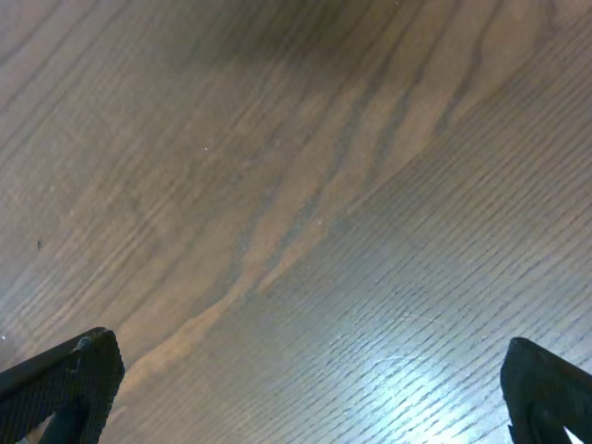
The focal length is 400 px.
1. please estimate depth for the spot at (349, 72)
22.7 cm.
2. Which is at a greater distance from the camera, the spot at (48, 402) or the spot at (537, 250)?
The spot at (537, 250).
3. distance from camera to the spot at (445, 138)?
21.7 cm.
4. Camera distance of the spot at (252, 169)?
24.9 cm.
